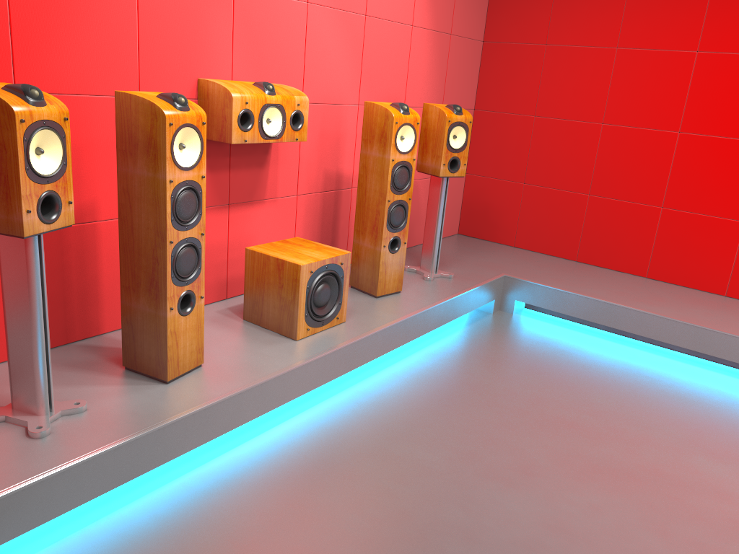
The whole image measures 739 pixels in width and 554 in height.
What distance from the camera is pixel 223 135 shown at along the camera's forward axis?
282 cm

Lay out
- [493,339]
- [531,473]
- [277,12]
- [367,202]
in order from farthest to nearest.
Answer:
[493,339], [367,202], [277,12], [531,473]

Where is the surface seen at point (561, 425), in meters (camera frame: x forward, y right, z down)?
(2.87, 0.86, 0.67)

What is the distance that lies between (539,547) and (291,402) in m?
1.22

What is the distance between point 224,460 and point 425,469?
2.49 ft

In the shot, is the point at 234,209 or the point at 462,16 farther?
the point at 462,16

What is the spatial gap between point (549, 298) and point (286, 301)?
1.94 m

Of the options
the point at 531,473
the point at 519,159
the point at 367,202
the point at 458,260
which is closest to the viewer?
the point at 531,473

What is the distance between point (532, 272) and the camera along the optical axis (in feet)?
14.3

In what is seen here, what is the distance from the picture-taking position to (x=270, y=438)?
8.41ft

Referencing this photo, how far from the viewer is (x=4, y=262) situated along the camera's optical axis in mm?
1944

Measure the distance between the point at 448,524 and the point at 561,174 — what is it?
3.20 meters

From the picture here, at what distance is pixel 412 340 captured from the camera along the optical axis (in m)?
3.66

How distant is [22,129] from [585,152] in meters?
3.79

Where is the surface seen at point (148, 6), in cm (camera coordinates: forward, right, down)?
(257, -89, -109)

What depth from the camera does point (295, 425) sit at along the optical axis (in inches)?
105

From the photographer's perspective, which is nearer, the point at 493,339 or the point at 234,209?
the point at 234,209

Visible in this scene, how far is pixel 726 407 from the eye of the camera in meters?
3.19

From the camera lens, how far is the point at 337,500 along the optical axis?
7.29 feet

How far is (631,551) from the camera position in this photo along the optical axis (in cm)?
211

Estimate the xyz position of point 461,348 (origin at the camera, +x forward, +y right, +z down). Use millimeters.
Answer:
(3625, 521, 403)

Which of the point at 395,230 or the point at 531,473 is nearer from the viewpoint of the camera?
the point at 531,473

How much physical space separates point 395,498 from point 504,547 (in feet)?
1.33
